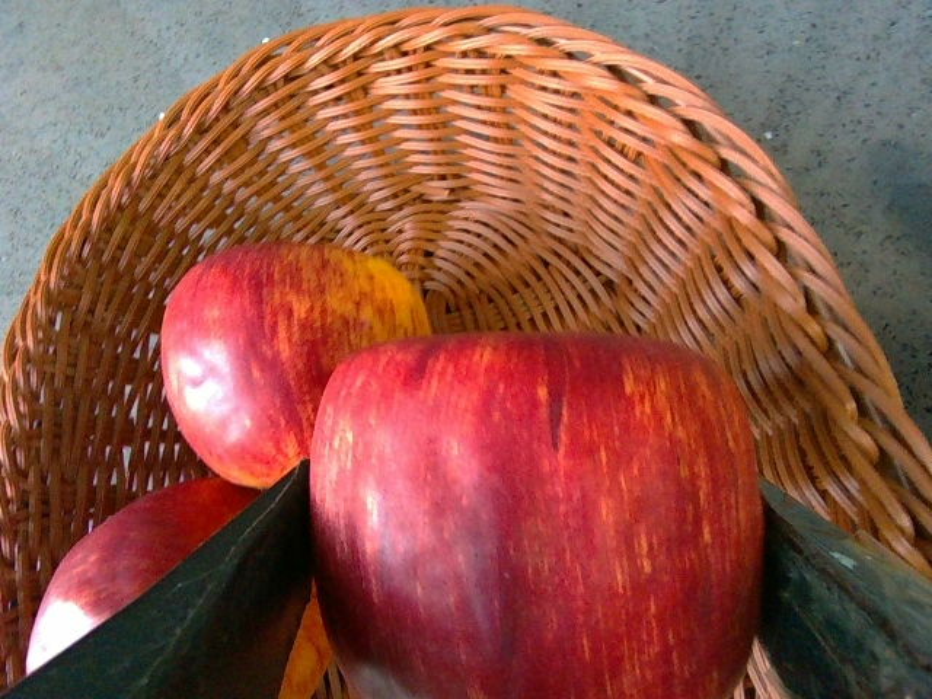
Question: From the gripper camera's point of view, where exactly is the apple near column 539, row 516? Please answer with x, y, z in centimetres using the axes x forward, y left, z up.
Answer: (7.1, -0.9, -1.9)

